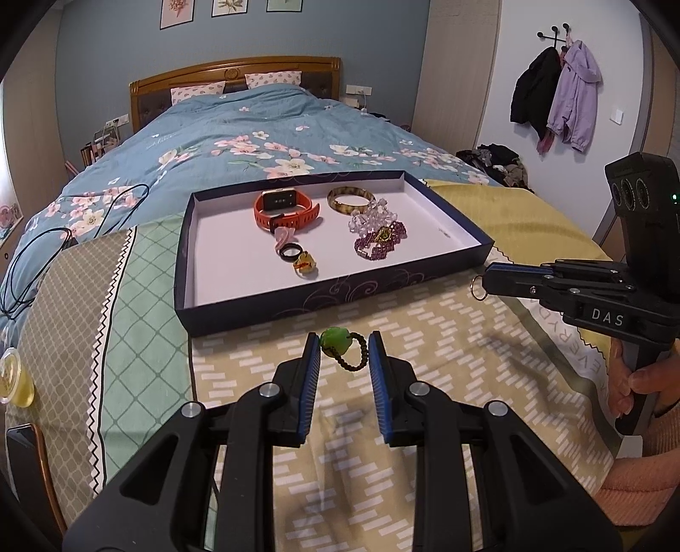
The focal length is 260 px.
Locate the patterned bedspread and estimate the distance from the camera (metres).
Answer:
(425, 340), 0.189 metres

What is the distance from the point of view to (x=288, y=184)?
1.031 ft

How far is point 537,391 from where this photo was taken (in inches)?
6.00

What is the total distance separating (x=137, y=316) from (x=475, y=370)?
277 millimetres

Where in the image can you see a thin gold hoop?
(477, 289)

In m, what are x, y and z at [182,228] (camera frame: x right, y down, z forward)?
(-0.152, -0.043, 0.213)

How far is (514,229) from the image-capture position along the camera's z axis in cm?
33.9

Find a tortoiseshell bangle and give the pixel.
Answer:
[351, 200]

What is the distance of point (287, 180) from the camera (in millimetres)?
311

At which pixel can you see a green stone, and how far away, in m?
(340, 346), 0.123 m

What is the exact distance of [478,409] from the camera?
0.07m

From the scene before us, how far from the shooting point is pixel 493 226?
13.21 inches

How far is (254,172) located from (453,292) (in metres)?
0.46

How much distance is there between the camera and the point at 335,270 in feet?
0.77

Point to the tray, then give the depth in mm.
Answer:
(255, 312), 175 mm

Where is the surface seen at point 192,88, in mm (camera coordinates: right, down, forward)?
(-1129, -1394, 1354)

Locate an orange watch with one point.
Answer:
(285, 210)

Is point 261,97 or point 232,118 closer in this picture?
point 232,118

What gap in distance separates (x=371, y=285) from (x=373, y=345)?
0.10m

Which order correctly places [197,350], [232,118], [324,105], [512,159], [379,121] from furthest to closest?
1. [324,105]
2. [512,159]
3. [379,121]
4. [232,118]
5. [197,350]

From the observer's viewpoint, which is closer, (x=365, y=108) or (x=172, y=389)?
(x=172, y=389)

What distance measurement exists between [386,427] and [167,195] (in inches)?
21.52

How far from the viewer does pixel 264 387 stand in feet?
0.26
